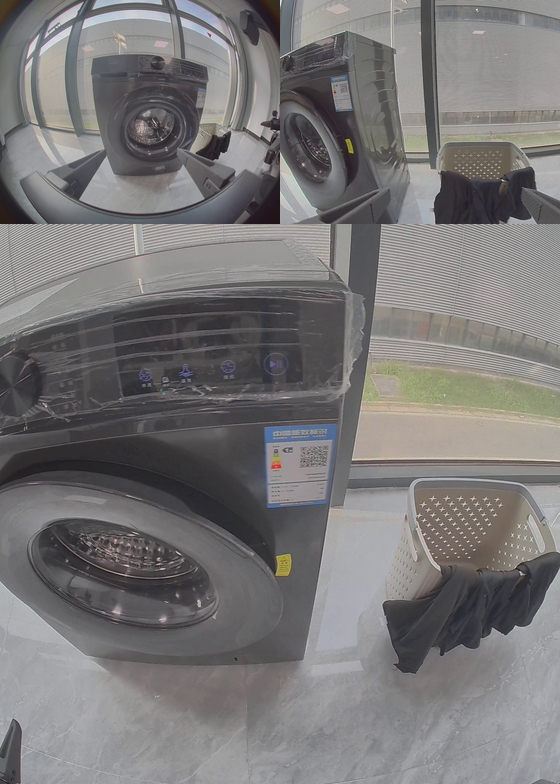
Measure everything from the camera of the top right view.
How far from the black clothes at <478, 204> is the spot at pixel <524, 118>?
approx 86.5cm

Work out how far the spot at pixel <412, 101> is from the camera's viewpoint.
The spot at pixel <412, 101> sits about 105.1cm away.

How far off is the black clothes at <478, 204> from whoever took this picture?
Around 41.0cm.

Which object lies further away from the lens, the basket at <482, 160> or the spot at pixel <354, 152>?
It would be the basket at <482, 160>.

